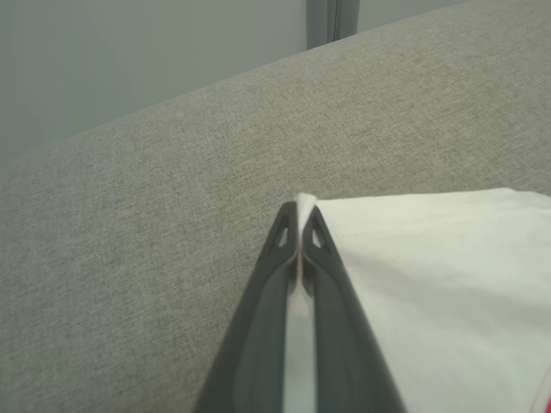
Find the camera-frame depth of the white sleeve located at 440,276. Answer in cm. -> 11.0 cm, roughly.
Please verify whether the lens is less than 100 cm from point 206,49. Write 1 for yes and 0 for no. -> 1
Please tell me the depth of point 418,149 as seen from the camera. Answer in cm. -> 14.2 cm, roughly.
